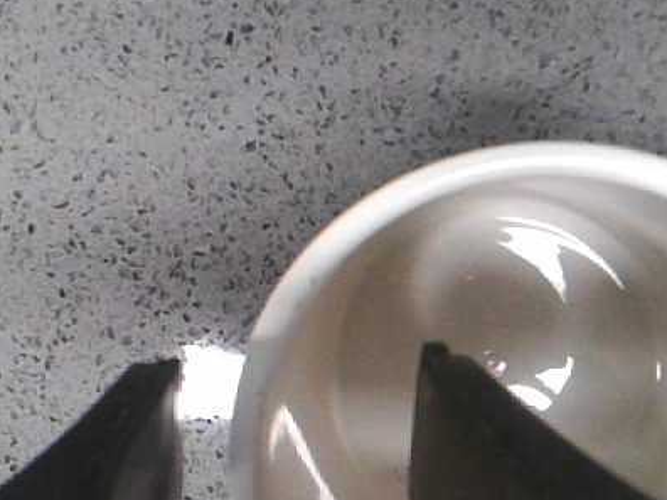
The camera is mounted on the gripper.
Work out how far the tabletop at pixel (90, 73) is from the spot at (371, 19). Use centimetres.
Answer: 7.5 centimetres
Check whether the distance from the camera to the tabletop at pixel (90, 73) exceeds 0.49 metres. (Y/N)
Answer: N
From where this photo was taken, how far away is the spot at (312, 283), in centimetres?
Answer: 12.4 centimetres
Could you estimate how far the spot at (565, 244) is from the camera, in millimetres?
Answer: 202 millimetres
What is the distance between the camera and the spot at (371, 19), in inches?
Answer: 8.2 inches
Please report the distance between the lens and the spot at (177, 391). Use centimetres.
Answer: 11.6 centimetres
